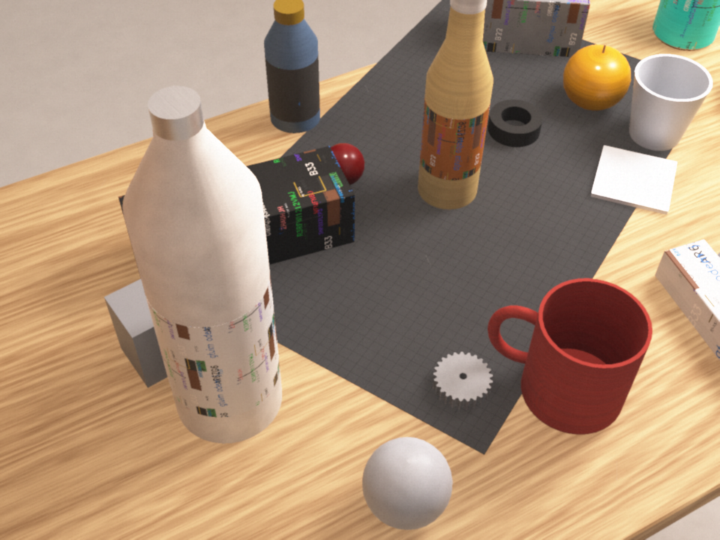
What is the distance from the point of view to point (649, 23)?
110.8 cm

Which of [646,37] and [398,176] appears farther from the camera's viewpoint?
[646,37]

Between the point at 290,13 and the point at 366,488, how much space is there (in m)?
0.466

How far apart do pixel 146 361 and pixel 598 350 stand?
0.378 meters

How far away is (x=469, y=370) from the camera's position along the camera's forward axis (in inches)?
29.85

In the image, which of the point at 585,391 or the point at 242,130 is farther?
the point at 242,130

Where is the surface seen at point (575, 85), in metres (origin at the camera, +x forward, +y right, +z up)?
(0.964, 0.230, 0.196)

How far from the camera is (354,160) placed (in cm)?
88.9

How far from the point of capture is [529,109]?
97.0cm

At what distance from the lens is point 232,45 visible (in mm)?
2418

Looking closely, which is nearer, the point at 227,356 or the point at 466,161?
the point at 227,356

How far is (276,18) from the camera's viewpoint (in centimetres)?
88.2

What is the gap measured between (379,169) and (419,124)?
8.4 cm

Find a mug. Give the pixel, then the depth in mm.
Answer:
(586, 336), 766 mm

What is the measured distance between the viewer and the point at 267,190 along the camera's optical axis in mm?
820

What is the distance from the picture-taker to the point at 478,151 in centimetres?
85.3

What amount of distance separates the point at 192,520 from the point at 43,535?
11.0cm

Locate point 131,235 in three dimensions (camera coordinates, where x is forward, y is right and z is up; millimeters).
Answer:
(568, -143, 21)
